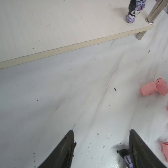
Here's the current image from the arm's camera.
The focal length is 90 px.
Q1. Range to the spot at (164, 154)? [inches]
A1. ~7.6 inches.

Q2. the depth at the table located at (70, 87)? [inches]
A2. ~9.6 inches.

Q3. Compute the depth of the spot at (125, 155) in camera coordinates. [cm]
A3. ~17.8 centimetres.

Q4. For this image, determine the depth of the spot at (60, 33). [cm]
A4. ~21.8 centimetres.

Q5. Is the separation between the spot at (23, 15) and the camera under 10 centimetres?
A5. Nope.

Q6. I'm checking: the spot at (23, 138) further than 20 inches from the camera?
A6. Nope.

